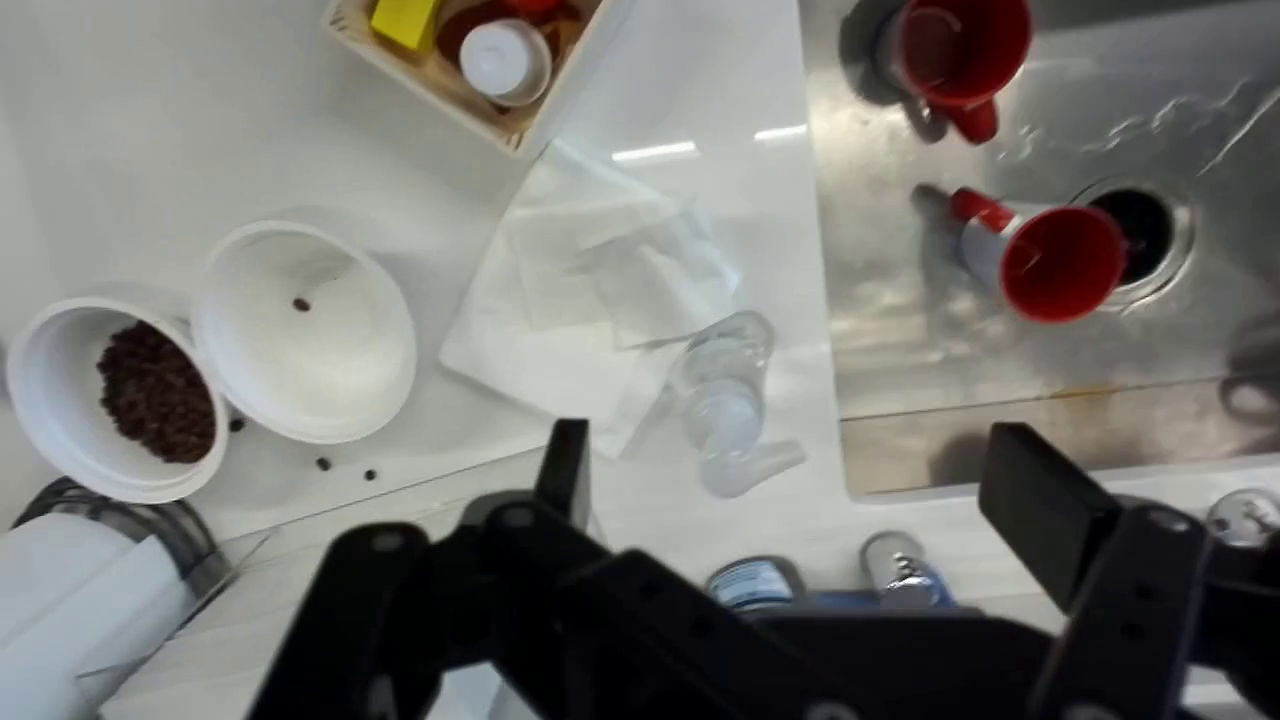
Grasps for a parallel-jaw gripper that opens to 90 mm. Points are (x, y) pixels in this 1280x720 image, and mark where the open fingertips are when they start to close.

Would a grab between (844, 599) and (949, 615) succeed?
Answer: No

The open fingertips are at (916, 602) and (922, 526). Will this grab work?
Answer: Yes

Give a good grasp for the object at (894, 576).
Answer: [[852, 570], [959, 586]]

